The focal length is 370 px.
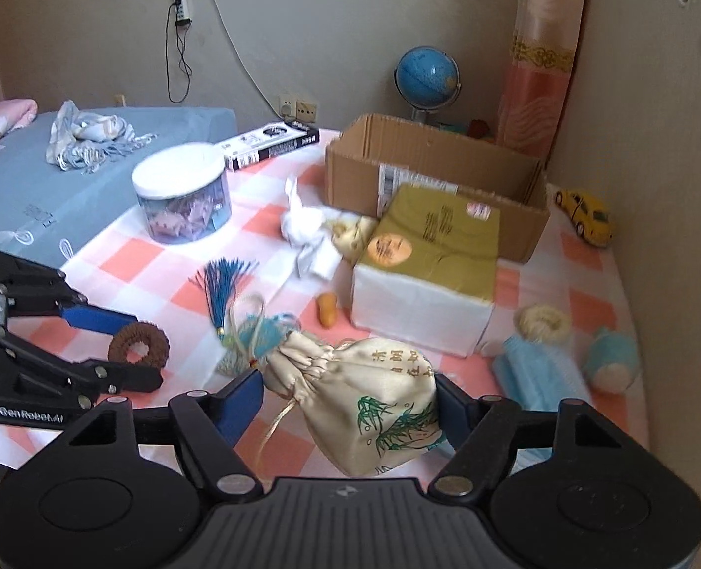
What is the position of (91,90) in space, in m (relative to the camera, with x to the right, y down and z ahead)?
(-1.543, -1.177, 1.578)

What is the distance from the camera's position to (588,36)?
0.554 m

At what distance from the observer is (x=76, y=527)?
0.114 ft

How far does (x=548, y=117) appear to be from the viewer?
753 millimetres

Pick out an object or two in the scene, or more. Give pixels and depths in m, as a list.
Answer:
- soft cream pouch (369, 403): 0.118 m

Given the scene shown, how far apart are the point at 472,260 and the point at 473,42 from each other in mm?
1159

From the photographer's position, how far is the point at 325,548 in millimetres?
42

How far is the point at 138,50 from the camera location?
1.349m

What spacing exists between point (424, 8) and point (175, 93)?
120.8 centimetres

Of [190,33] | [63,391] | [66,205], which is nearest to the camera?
[63,391]

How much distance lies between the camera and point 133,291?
296 millimetres

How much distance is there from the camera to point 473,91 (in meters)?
1.129

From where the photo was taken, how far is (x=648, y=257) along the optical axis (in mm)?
301

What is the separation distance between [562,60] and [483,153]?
556 millimetres

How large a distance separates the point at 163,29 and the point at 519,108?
156.8cm

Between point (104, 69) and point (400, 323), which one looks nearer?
point (400, 323)

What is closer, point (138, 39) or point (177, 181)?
point (177, 181)

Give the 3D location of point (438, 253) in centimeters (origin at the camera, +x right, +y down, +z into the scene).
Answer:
(6.2, -2.2, 25.4)
